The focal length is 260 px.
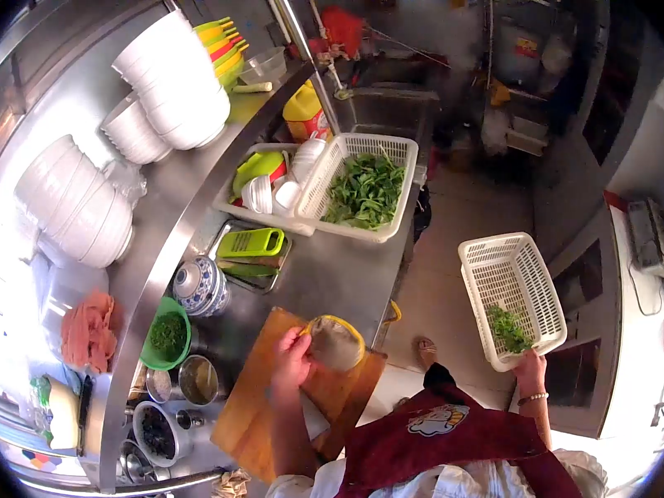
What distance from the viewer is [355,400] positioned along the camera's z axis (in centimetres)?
49.4

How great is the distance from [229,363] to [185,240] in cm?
49.5

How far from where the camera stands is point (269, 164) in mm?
808

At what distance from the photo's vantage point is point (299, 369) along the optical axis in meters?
0.417

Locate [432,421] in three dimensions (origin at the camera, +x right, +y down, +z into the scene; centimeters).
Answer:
(14.0, 24.3, 27.7)

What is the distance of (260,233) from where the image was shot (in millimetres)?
808

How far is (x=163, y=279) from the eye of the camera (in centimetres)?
33.1

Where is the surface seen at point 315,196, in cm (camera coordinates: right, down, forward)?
(-4.6, -14.5, 69.7)

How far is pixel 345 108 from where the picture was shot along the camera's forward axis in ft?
4.033

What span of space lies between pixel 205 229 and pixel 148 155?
1.332 ft

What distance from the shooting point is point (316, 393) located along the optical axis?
0.563 metres

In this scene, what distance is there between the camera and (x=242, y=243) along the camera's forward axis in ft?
2.702

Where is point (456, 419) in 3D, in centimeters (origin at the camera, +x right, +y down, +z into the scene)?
(17.0, 23.5, 26.1)

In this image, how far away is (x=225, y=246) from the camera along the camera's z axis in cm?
85.3
